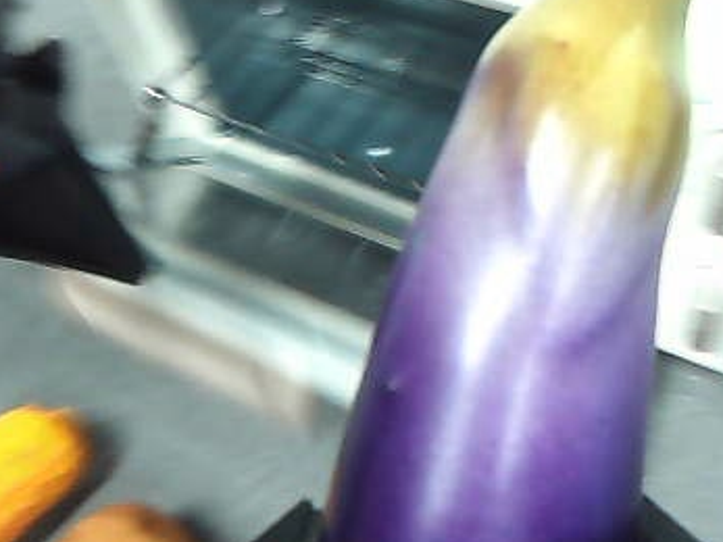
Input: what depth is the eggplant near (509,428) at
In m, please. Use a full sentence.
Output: The image puts the eggplant near (509,428) at a depth of 0.086 meters.
